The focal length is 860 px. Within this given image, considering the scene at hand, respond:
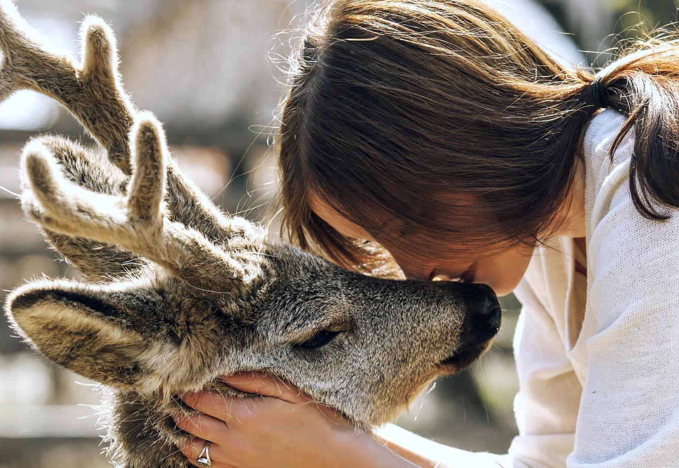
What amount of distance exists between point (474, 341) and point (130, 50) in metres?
7.12

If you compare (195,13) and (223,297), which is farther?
(195,13)

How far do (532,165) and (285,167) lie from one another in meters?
0.71

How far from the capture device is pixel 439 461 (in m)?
2.37

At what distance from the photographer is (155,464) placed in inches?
82.8

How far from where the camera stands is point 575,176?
201 centimetres

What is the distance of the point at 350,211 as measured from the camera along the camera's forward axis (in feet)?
7.03

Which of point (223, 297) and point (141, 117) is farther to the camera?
point (223, 297)

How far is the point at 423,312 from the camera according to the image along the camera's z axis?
219 cm

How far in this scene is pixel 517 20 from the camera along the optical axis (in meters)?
2.20

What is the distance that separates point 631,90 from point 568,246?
576 mm

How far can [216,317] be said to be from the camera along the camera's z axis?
206cm

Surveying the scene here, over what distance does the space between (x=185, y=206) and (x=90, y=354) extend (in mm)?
494

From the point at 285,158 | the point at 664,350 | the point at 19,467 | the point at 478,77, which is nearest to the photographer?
the point at 664,350

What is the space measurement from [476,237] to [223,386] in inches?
27.6

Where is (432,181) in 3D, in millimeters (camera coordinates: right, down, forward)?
(217, -123, 1995)

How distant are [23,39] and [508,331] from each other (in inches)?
155

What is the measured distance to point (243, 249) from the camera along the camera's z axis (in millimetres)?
2190

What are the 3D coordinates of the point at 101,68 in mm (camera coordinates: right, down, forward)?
(-629, -439, 2334)

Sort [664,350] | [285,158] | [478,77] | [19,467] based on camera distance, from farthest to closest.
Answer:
[19,467], [285,158], [478,77], [664,350]

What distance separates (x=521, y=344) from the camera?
2.59 meters

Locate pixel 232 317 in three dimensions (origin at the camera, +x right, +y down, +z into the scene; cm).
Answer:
(-26, 20, 207)

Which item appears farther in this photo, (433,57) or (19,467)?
(19,467)
